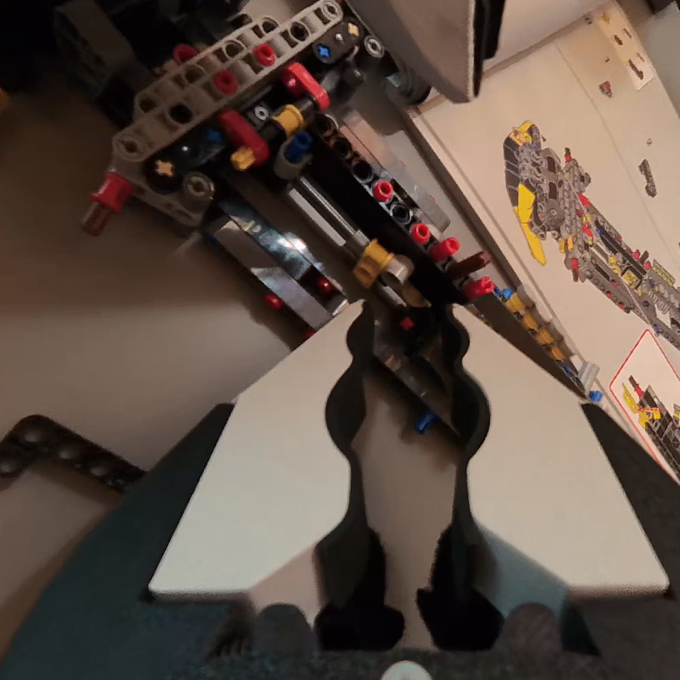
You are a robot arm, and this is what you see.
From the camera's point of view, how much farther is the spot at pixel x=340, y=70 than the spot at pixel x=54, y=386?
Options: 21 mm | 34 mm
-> 34 mm
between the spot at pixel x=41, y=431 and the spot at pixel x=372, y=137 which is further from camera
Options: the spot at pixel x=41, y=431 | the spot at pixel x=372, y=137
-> the spot at pixel x=372, y=137
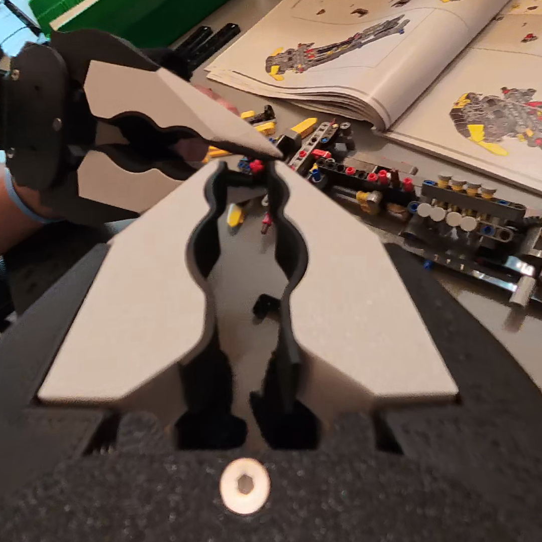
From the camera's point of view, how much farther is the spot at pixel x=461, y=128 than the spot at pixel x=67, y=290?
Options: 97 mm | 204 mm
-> 204 mm
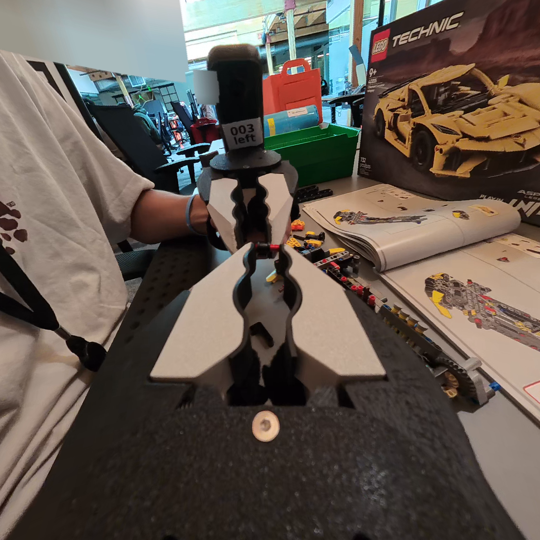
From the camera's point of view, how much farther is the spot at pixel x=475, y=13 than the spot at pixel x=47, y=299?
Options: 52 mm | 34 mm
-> 52 mm
